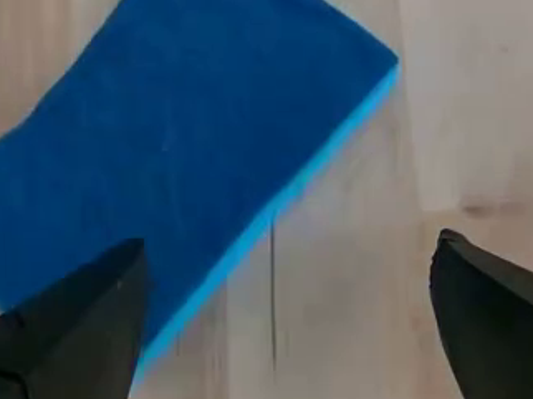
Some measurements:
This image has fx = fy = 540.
Could you tell me the side and height adjustment to line the gripper up with the blue sponge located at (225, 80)?
1: left 2 centimeters; down 3 centimeters
2: left 2 centimeters; up 3 centimeters
=> 2
